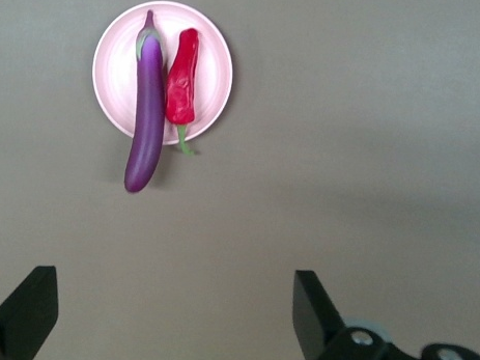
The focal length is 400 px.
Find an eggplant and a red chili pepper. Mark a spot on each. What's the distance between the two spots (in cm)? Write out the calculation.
Eggplant: pixel (150, 92), depth ≈ 54.0 cm
Red chili pepper: pixel (180, 115), depth ≈ 54.7 cm
Offset in the image plane ≈ 5.0 cm
Depth offset = 54.7 - 54.0 = 0.7 cm
Total distance = sqrt(offset in the image plane^2 + depth offset^2) = sqrt(5.0^2 + 0.7^2) = 5.0 cm
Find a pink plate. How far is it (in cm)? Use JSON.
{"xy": [113, 68], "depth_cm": 58.6}
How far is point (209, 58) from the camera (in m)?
0.57
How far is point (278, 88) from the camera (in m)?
0.58
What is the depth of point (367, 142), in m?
0.58
